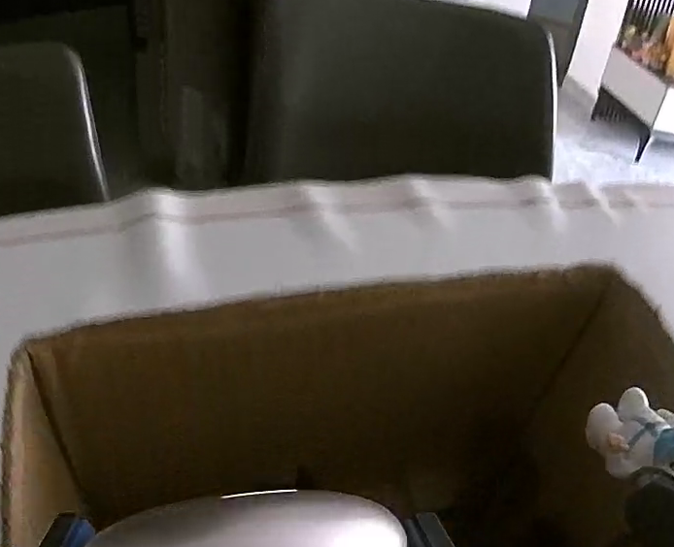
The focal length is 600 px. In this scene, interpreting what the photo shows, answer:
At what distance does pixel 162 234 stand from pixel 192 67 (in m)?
1.166

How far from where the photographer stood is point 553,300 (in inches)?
9.05

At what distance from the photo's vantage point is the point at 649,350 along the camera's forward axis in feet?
0.720

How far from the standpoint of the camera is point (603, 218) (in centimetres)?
56.1

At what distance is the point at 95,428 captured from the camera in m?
0.197

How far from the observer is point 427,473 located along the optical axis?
11.85 inches

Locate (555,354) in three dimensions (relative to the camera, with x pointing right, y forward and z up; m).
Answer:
(0.101, 0.262, -0.034)

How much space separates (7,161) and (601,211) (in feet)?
1.845

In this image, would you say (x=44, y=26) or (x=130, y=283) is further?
(x=44, y=26)

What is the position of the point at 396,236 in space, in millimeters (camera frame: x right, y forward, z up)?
(48, 481, 31)

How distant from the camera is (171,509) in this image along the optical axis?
9.3cm

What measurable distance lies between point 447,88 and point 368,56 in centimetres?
10.2

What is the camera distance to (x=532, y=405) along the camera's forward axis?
0.291 m

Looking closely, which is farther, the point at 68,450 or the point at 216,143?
the point at 216,143

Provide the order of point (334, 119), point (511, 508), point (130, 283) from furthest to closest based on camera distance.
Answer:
1. point (334, 119)
2. point (130, 283)
3. point (511, 508)

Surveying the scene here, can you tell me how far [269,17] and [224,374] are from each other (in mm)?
530

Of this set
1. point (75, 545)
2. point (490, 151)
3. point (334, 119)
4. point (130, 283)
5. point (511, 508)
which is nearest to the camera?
point (75, 545)

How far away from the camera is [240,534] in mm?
89

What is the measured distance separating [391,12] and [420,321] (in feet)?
1.773

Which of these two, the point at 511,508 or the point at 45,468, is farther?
the point at 511,508

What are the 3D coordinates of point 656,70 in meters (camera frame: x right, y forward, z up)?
(1.400, 2.237, 0.925)

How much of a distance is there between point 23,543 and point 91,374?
0.067m

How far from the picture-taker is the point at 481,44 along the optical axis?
67.8 centimetres
